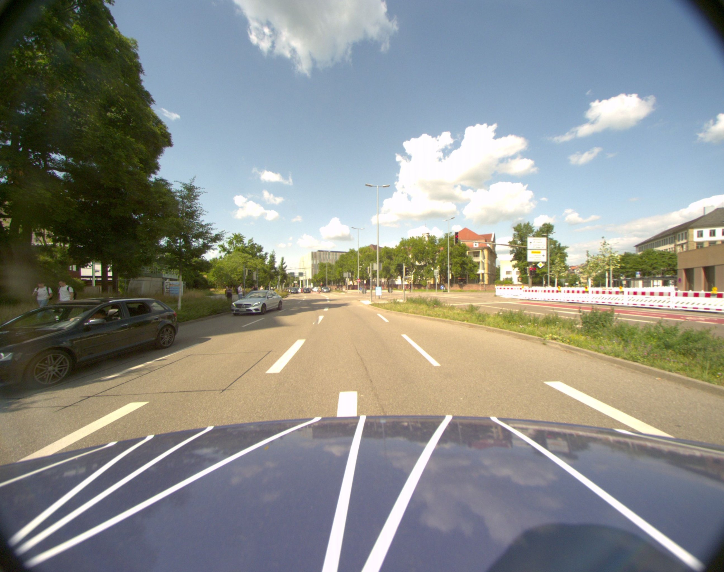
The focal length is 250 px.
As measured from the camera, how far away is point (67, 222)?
1168 cm

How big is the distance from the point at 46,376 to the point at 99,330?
3.25 ft

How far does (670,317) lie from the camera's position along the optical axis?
37.2 ft

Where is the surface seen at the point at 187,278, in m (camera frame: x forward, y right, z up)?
(44.78, -31.07, 1.87)

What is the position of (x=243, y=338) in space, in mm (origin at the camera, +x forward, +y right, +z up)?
(8694, -4105, -1697)

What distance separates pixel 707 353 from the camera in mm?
4505

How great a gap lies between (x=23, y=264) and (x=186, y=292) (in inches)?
521

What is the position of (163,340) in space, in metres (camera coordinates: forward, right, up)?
(6.83, -5.36, -1.40)

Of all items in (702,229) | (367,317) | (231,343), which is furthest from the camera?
(702,229)

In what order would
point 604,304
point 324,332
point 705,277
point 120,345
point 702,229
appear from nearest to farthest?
point 120,345
point 324,332
point 604,304
point 705,277
point 702,229

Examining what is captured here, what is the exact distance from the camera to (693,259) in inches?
932

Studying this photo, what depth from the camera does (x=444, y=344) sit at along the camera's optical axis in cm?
689

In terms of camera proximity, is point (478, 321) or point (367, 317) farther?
point (367, 317)

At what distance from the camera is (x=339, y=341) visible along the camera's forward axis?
7.67m

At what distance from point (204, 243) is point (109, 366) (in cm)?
886

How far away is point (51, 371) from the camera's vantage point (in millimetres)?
4318

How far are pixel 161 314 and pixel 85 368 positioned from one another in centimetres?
233

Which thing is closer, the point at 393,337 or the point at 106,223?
the point at 393,337

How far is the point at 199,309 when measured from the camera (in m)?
13.7

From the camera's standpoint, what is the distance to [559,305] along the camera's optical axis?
1819 centimetres

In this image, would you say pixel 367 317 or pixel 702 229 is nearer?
pixel 367 317

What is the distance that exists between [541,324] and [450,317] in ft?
14.5

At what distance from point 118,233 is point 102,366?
14966 mm
